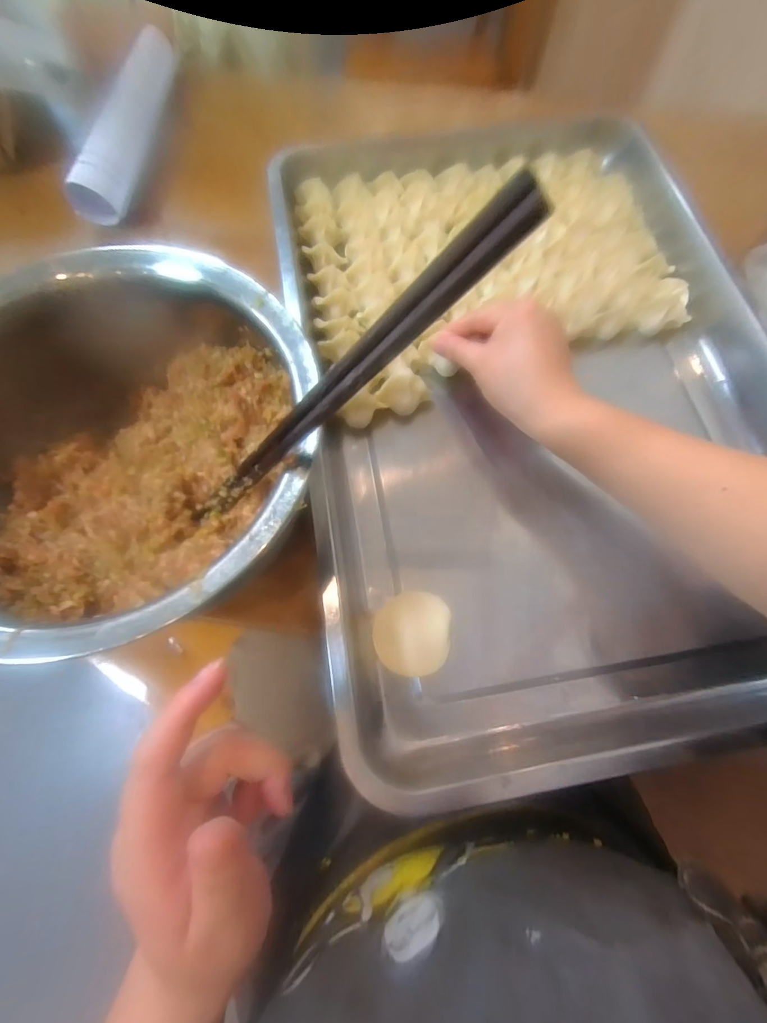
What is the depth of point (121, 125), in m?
0.537
